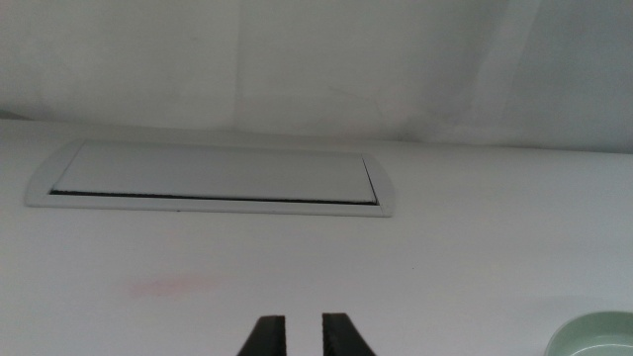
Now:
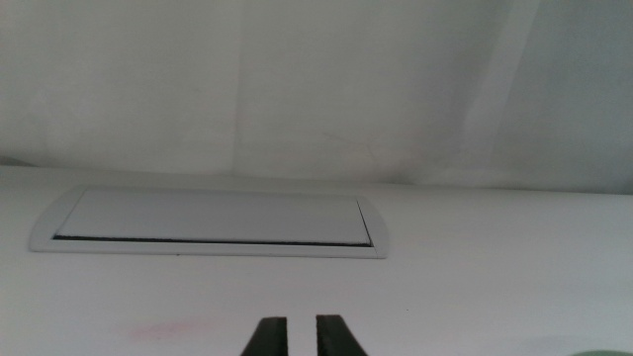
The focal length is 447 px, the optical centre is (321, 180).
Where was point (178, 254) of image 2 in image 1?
[178, 211]
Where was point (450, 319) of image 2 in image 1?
[456, 279]
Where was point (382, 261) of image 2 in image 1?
[387, 220]
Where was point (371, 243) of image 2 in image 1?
[377, 202]
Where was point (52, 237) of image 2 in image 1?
[49, 192]
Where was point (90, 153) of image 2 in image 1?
[86, 106]
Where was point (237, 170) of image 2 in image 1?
[239, 125]
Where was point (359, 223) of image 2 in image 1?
[365, 181]
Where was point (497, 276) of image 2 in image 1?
[505, 236]
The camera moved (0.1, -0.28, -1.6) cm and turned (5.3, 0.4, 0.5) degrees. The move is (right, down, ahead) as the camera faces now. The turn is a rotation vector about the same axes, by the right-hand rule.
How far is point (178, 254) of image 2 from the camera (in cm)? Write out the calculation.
Match in image 1: (178, 211)
Lens distortion: small
Corrected for the turn = (178, 211) rotated by (-5.3, -0.4, -0.5) degrees = (173, 254)
Shift in x = 173 − 178 = -5 px, too small to triangulate
Depth by eye ≈ 40.3 cm
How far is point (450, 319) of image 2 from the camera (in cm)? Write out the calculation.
Match in image 1: (456, 279)
Lens distortion: small
Corrected for the turn = (456, 279) rotated by (-5.3, -0.4, -0.5) degrees = (457, 322)
Shift in x = 457 − 450 = 7 px, too small to triangulate
Depth by eye ≈ 36.7 cm
